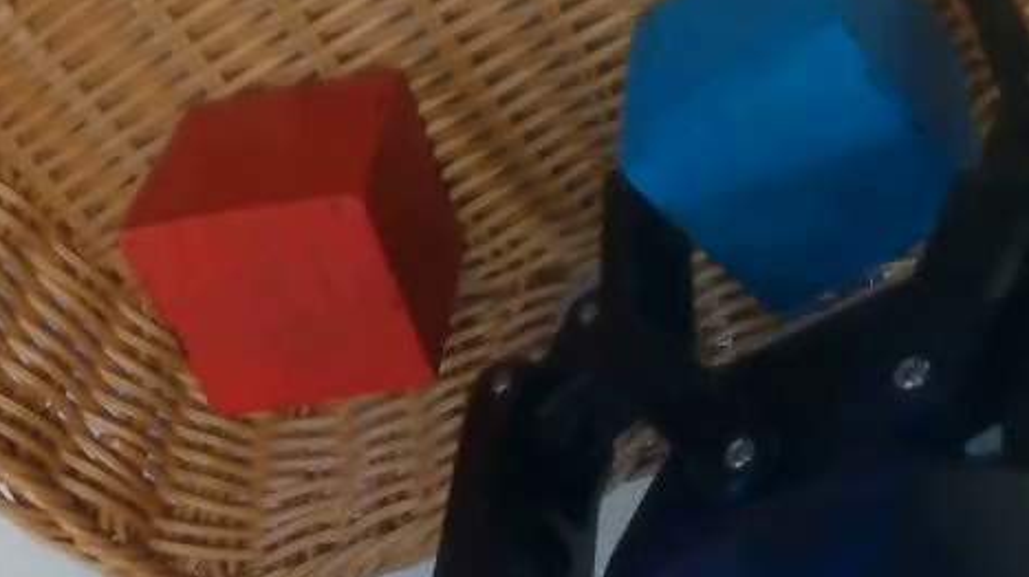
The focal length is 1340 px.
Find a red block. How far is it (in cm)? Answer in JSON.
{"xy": [289, 234], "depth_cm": 25.7}
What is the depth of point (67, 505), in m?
0.317
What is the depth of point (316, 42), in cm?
29.1
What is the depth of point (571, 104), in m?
0.297
